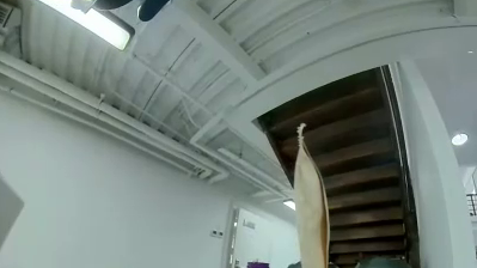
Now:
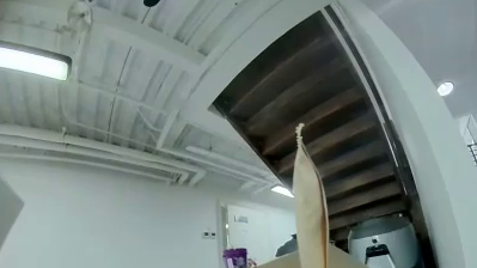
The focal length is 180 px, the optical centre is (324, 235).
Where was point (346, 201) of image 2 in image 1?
[353, 232]
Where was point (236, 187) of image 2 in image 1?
[250, 192]
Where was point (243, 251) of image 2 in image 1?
[265, 266]
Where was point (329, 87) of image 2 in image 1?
[366, 133]
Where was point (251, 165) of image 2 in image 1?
[271, 177]
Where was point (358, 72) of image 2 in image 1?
[395, 127]
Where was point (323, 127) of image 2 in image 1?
[351, 165]
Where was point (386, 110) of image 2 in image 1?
[407, 156]
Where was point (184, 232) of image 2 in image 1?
[194, 227]
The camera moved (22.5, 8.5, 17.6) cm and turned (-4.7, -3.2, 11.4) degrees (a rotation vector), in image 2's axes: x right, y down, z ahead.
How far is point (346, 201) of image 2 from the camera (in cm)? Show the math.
In image 1: (353, 232)
Lens distortion: small
With the camera's turn undone = (353, 232) rotated by (4.7, 3.2, -11.4) degrees = (361, 210)
Disparity in x = 361 - 346 = 15 px
Pixels from centre = 361 - 324 = 37 px
Depth = (focal length * move right - pixels from centre * move ahead) / disparity = (180 * 22.5 - 37 * 17.6) / 15 = (4050 - 651.2) / 15 = 3398.8 / 15 = 226.6 cm
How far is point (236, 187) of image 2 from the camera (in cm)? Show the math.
In image 1: (250, 192)
Lens distortion: too large to triangulate
Depth ≈ 285.4 cm
